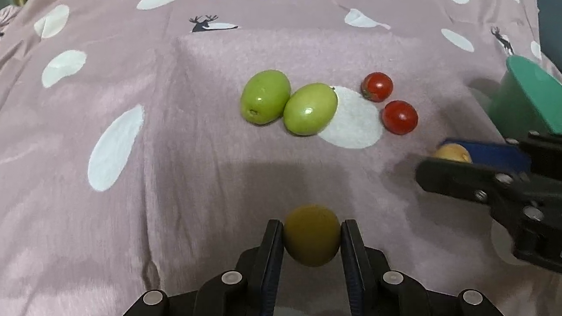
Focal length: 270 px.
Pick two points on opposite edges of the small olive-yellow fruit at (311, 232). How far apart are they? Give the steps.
True size ~ 2.8 cm
Endpoints: (311, 204), (311, 266)
Apparent size = 266 - 204 = 62 px
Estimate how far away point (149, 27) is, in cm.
26.8
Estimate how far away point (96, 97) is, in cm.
18.2
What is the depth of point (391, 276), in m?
0.078
